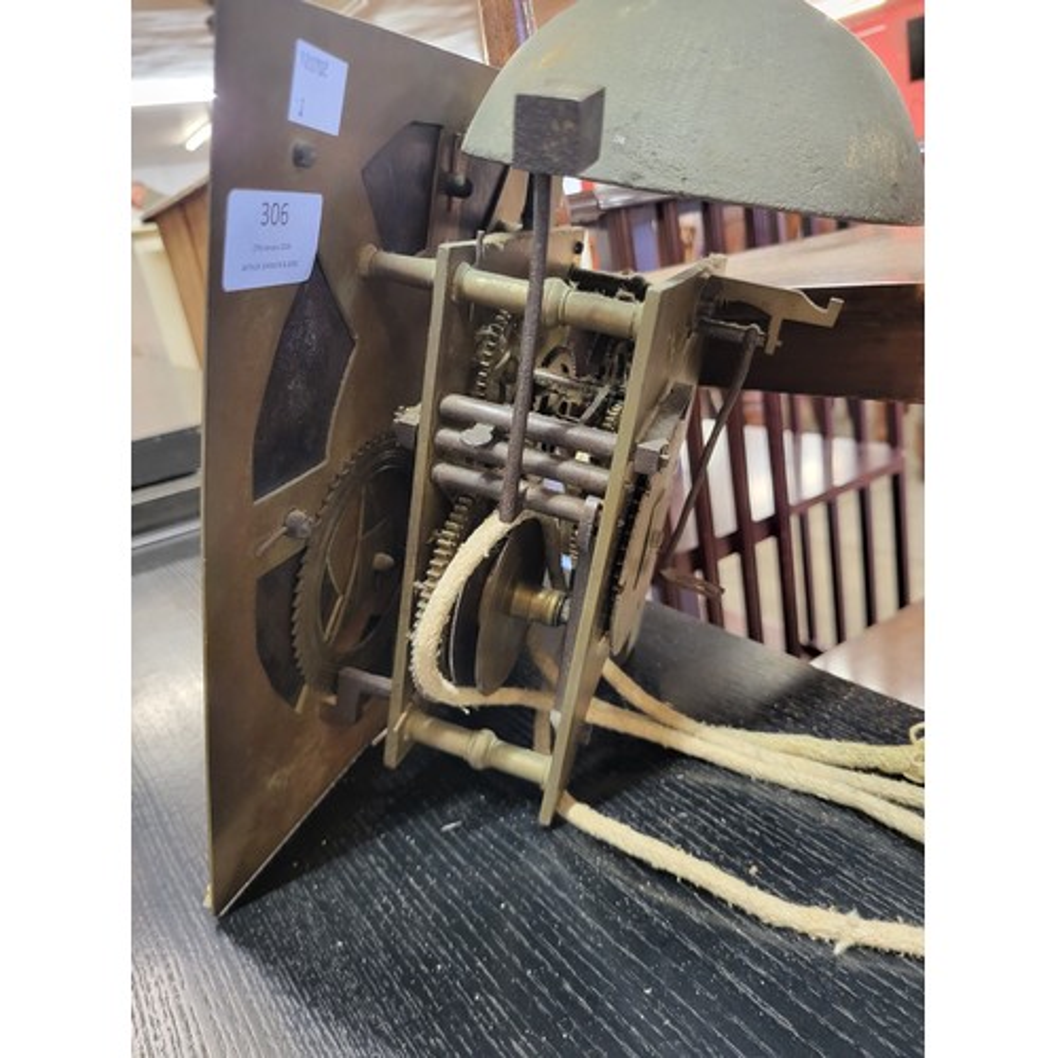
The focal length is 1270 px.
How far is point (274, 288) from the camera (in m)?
0.408
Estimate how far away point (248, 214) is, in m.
0.392
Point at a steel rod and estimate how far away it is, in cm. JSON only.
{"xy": [525, 348], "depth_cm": 40.2}
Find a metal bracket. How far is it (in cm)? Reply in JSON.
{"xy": [777, 305], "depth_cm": 46.9}
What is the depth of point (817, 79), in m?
0.366
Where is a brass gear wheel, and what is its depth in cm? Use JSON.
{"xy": [354, 568], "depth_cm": 47.2}
